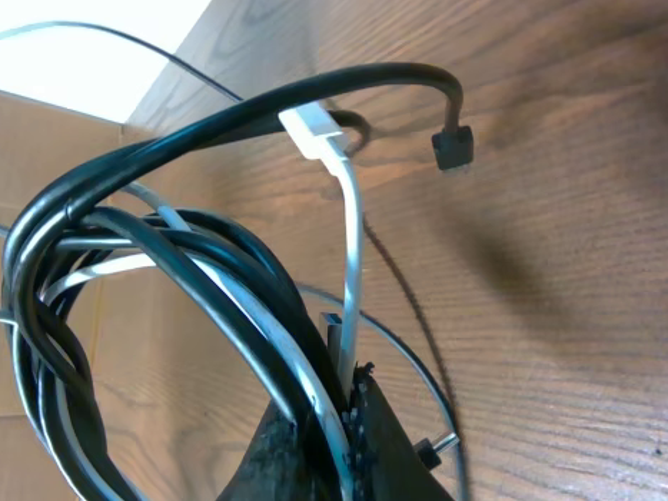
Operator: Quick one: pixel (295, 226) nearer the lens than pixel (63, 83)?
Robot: yep
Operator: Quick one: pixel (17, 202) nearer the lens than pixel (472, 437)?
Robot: nope
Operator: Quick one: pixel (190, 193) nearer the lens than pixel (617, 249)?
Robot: nope
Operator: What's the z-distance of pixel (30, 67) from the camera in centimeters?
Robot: approximately 78.0 cm
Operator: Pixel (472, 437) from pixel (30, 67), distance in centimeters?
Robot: approximately 91.4 cm
